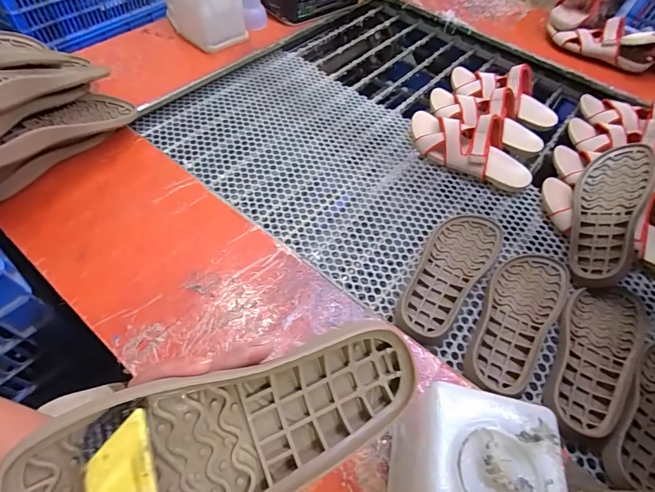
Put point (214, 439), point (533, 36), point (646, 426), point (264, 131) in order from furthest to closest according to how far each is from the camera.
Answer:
point (533, 36) > point (264, 131) > point (646, 426) > point (214, 439)

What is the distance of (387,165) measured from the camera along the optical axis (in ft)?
2.28

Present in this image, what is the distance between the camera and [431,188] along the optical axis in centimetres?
65.9

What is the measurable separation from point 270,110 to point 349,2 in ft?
1.33

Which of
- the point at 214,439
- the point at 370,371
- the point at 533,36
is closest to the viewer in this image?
the point at 214,439

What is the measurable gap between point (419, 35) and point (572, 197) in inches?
26.08

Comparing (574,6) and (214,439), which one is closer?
(214,439)

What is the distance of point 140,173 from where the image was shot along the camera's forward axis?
569 mm

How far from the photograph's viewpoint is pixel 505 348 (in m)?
0.49

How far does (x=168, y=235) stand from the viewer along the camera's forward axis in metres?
0.51

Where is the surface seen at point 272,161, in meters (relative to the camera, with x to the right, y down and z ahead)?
(-0.101, -0.155, 0.681)

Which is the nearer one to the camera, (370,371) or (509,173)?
(370,371)

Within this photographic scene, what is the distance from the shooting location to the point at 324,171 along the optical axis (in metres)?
0.67

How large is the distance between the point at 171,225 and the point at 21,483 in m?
0.36

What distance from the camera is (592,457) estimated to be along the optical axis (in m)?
0.43

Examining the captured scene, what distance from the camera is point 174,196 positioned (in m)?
0.55

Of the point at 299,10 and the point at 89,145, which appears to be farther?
the point at 299,10

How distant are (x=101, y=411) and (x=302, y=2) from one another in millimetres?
913

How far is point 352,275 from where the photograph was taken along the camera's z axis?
54.4cm

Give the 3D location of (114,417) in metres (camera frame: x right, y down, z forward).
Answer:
(-0.119, 0.096, 0.208)

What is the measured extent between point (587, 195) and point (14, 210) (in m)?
0.86

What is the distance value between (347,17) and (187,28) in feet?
1.31

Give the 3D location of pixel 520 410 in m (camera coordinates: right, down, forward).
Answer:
(0.153, 0.130, 0.294)
